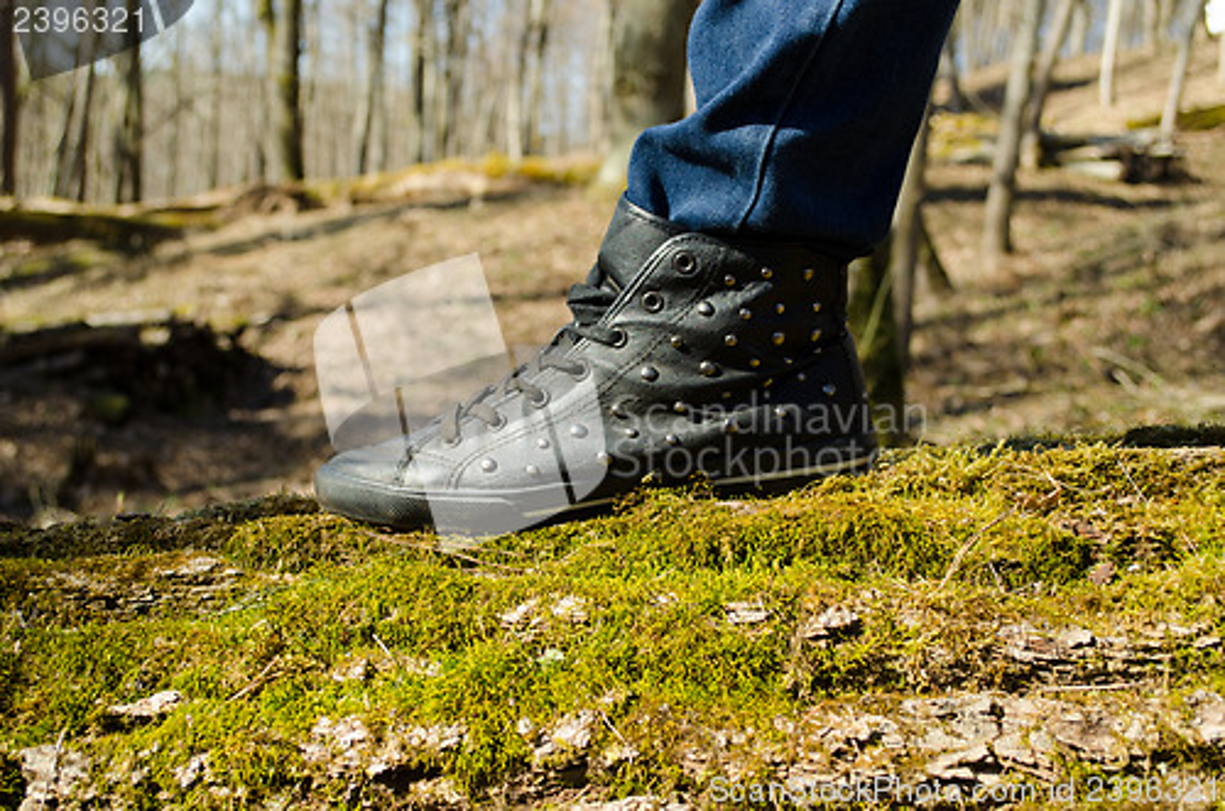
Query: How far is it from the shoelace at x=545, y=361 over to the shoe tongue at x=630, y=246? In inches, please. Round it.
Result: about 3 in
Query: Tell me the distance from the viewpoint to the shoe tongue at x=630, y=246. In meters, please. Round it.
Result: about 0.52 m
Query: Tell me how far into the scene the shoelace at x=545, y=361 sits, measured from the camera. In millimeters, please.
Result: about 536 mm
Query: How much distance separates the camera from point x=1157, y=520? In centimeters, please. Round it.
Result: about 46 cm
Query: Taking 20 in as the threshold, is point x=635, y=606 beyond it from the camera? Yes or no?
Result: no
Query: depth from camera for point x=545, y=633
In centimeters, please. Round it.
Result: about 43 cm
